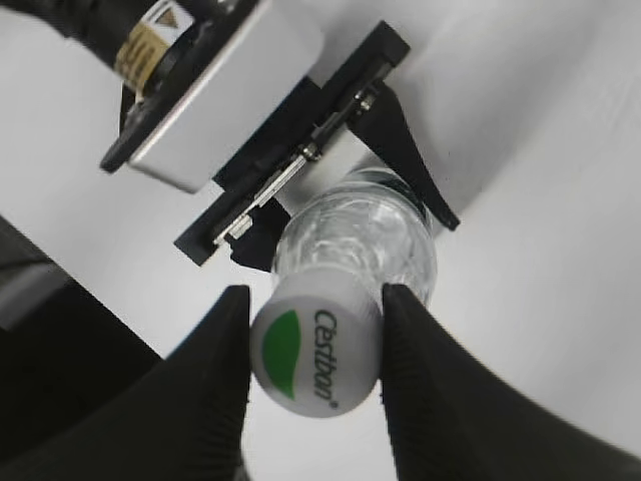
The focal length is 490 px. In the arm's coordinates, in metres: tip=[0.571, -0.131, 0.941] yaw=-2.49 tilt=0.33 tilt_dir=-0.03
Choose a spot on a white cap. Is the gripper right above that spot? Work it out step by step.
White cap: pixel (315, 360)
Where the gripper would land: (318, 325)
Offset right in the picture ≈ 0.004 m
Offset up in the picture ≈ 0.000 m
Picture right, in the arm's axes = (cos(yaw), sin(yaw)) = (cos(-2.49), sin(-2.49)) = (-0.795, -0.606)
Picture up, in the arm's axes = (-sin(yaw), cos(yaw)) = (0.606, -0.795)
Move = offset right × picture right + offset up × picture up = 0.004 × (-0.795, -0.606) + 0.000 × (0.606, -0.795) = (-0.003, -0.002) m
New position = tip + move = (0.571, -0.131) + (-0.003, -0.002) = (0.568, -0.133) m
Distance to move = √((-0.003)² + (-0.002)²) = 0.004 m
Lined up (within 0.02 m)? 0.004 < 0.02, so yes
